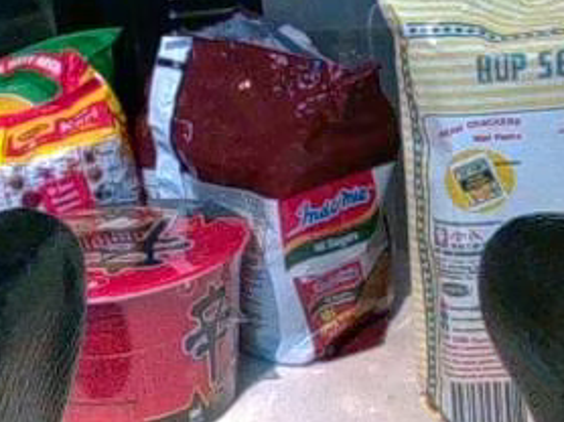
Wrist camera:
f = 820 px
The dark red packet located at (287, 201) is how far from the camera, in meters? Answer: The dark red packet located at (287, 201) sits about 0.393 m away.
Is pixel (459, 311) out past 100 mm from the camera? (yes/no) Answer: Yes
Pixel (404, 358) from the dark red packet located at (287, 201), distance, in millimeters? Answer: Straight line: 104 mm.
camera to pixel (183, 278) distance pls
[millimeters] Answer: The depth is 343 mm.
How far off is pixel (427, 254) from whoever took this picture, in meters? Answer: Roughly 0.334 m from the viewpoint.
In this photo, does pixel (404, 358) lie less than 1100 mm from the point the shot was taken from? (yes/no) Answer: Yes
